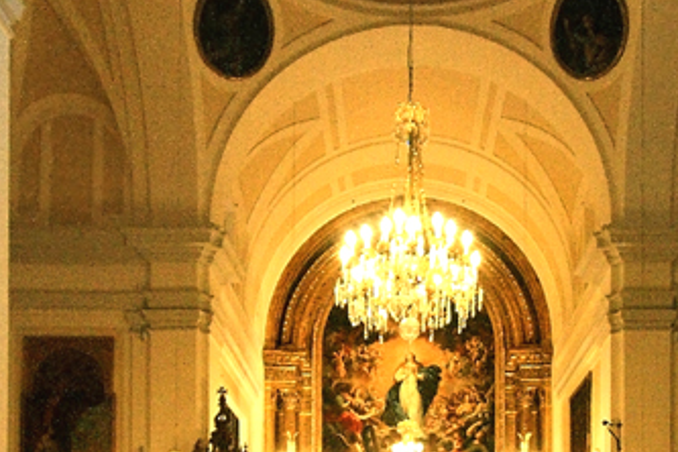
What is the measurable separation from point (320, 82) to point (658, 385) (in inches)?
215

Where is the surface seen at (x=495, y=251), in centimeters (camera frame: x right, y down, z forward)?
(283, 46, 3083)

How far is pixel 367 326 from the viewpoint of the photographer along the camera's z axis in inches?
615

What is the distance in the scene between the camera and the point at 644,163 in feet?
63.2

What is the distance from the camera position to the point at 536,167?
2446 centimetres

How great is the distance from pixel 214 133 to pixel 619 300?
16.3ft

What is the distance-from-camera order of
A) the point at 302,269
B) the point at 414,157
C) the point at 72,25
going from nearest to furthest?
the point at 414,157, the point at 72,25, the point at 302,269

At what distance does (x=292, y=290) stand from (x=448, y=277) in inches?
660

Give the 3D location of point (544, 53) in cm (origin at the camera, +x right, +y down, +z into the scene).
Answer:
(236, -197, 1958)

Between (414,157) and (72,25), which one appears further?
(72,25)

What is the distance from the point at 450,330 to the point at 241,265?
8.93 meters

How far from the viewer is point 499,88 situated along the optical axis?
22.1m

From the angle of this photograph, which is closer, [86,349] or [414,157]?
[414,157]

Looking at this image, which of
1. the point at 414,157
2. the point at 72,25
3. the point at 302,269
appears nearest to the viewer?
the point at 414,157

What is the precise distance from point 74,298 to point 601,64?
654cm

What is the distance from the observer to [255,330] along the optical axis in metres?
28.7

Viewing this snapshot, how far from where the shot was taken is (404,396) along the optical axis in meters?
32.1

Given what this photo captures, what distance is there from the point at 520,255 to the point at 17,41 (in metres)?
14.1

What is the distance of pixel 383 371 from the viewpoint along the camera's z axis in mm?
32254

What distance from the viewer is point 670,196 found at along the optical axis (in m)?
19.3

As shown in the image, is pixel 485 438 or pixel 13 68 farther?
pixel 485 438

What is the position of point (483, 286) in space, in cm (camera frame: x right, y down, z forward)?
(263, 109, 3113)

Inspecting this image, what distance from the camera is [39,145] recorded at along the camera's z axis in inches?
772
